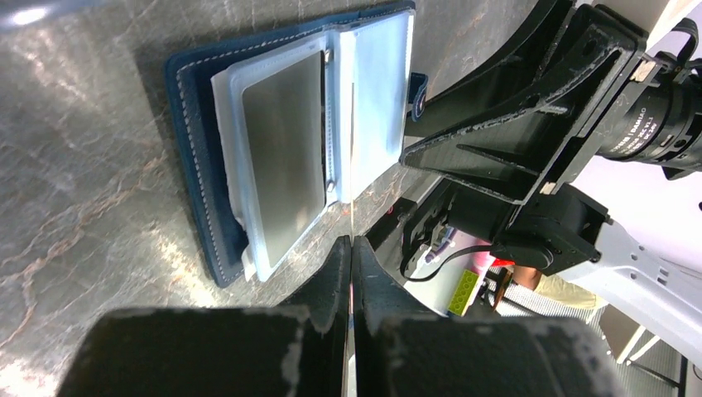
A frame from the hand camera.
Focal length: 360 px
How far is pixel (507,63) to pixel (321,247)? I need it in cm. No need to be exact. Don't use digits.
Sixteen centimetres
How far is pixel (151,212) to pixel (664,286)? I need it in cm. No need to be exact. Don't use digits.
Forty-one centimetres
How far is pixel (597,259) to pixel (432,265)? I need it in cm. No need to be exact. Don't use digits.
Seventeen centimetres
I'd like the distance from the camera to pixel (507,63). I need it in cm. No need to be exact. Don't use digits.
Twenty-two centimetres
